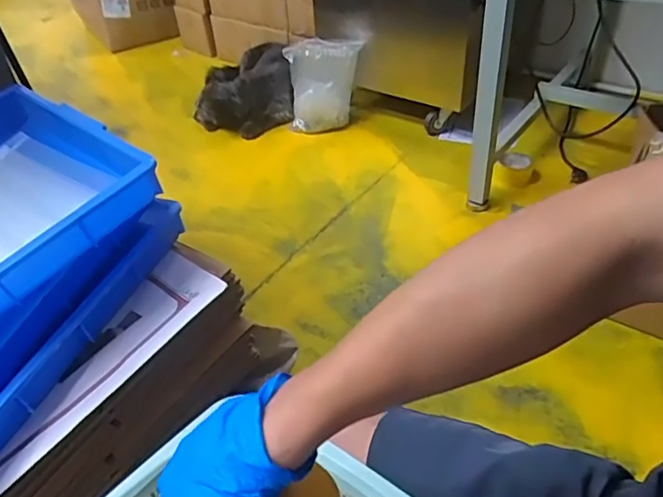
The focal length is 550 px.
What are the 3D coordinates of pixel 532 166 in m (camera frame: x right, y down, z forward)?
(0.488, -0.200, 1.347)

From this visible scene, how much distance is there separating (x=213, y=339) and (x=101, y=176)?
0.212 meters

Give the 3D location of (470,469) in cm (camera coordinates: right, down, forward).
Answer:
(12.0, 19.1, 48.0)

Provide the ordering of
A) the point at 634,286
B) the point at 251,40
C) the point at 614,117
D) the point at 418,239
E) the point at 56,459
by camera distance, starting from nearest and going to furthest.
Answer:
the point at 634,286, the point at 56,459, the point at 418,239, the point at 614,117, the point at 251,40

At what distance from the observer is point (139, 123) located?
1726 millimetres

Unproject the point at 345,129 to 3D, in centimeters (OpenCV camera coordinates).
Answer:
(3.8, -33.2, 155.0)

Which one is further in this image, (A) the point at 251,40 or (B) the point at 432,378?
(A) the point at 251,40

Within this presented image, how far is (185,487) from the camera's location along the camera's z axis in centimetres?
31.4

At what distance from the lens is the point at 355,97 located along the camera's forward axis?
1656 mm

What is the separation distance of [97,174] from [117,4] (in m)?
1.747

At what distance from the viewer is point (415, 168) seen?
4.524ft

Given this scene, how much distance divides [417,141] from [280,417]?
126.1cm

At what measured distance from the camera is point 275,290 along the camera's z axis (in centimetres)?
111.3

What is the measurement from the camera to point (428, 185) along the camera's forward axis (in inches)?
52.00

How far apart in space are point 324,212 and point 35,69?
1.433 m

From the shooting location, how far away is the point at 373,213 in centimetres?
126.3

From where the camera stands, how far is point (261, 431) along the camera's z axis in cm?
29.4

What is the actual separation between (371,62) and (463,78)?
0.816 feet

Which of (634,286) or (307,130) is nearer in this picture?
(634,286)

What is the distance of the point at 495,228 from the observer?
284 millimetres

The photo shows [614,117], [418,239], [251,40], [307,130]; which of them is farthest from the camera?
[251,40]

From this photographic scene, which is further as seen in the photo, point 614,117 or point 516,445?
point 614,117

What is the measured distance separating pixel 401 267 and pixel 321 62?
0.632 meters
